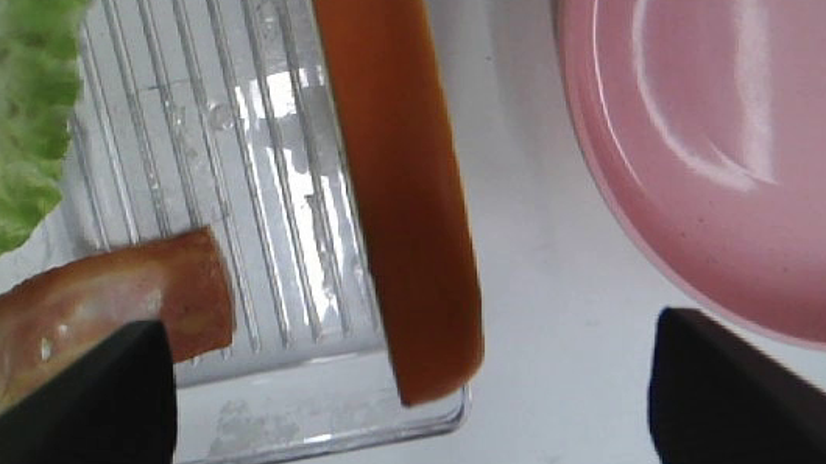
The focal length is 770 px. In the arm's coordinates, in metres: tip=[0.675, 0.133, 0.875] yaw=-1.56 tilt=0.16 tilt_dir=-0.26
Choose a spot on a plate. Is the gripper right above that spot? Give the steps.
Plate: pixel (733, 17)
Going straight down, the gripper lands at: (402, 336)
Gap right in the image ≈ 0.116 m
Gap up in the image ≈ 0.053 m
Image right, in the arm's axes = (cos(yaw), sin(yaw)) = (cos(-1.56), sin(-1.56)) = (0.011, -1.000)
Image up, in the arm's axes = (-sin(yaw), cos(yaw)) = (1.000, 0.011)
Move = gap right × image right + gap up × image up = 0.116 × (0.011, -1.000) + 0.053 × (1.000, 0.011) = (0.054, -0.115) m
New position = tip + move = (0.675, 0.133) + (0.054, -0.115) = (0.729, 0.018) m
Length of the move = √(0.054² + (-0.115)²) = 0.127 m
Lined up (within 0.02 m)? 0.127 ≥ 0.02, so no
